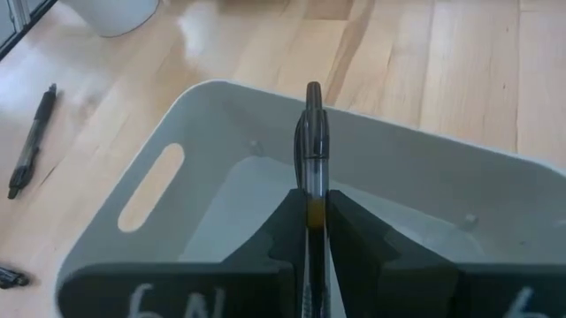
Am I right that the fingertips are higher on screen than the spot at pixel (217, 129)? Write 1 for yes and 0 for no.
0
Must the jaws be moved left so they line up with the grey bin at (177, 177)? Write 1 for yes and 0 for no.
1
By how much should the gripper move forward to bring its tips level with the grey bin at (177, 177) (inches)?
3.2 inches
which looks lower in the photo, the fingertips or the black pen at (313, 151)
the fingertips
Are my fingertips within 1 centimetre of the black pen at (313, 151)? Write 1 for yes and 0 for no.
0
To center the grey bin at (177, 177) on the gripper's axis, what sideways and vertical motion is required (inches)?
3.2 inches to the left and 1.0 inches down
